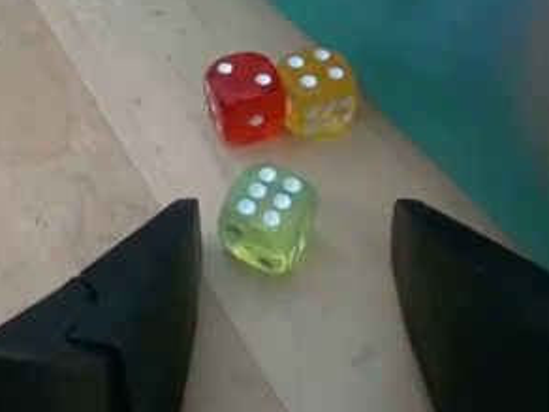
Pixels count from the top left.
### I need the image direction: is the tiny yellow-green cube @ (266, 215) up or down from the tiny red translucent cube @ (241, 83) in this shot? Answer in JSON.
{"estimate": "down"}

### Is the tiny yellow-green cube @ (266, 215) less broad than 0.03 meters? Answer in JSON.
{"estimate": true}

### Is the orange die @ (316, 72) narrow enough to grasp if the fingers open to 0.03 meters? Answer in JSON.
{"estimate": true}

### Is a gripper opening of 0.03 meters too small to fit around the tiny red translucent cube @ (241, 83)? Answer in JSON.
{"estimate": false}

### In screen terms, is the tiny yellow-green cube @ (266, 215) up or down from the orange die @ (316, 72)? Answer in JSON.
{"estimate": "down"}

